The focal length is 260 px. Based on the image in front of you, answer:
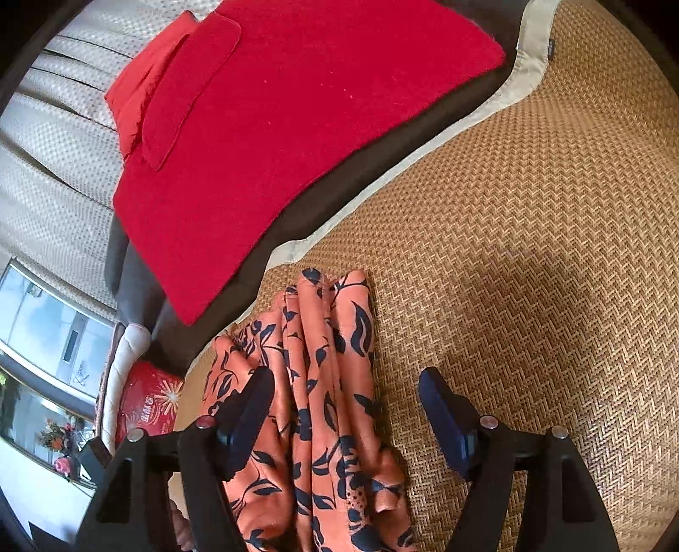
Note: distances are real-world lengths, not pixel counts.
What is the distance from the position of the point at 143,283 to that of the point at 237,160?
0.583 m

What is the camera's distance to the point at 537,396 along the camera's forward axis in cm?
11.2

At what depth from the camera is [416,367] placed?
7.30 inches

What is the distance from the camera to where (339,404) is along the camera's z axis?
0.167m

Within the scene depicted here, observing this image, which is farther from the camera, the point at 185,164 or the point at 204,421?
the point at 185,164

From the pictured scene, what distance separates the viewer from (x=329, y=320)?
0.213 m

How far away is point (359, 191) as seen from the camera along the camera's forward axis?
38.0 centimetres

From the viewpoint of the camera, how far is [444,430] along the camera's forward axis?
0.080m

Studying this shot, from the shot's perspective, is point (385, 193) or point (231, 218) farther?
point (231, 218)

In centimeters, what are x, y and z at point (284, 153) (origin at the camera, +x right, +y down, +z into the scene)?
(-9.6, -23.8, 37.6)

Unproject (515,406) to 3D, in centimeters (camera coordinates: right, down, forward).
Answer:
(10.2, 6.4, 11.9)

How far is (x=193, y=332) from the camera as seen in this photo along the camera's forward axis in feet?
2.122

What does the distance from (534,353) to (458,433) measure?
0.097 m

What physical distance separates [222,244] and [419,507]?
53.1 cm

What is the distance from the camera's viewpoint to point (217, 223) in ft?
1.541

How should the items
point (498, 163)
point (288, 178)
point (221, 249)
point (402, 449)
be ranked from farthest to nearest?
point (221, 249) → point (288, 178) → point (498, 163) → point (402, 449)

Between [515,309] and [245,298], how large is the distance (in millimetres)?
539

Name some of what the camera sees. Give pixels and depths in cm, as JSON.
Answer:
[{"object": "garment", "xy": [322, 382], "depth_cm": 17.5}]
